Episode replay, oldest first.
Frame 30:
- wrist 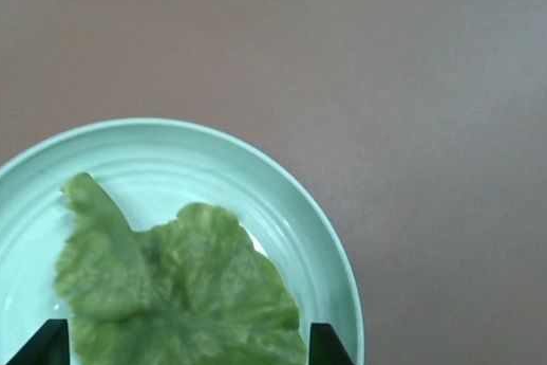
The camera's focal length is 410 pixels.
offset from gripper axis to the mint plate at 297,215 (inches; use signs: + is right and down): [2.3, -1.6]
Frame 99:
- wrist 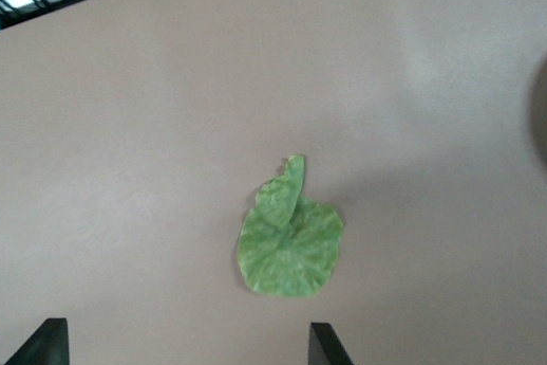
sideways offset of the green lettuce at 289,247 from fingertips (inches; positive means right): 3.5
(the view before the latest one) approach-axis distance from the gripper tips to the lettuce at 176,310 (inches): 1.5
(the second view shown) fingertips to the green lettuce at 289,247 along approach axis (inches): 10.5
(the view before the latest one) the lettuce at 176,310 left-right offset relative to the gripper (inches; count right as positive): -0.4
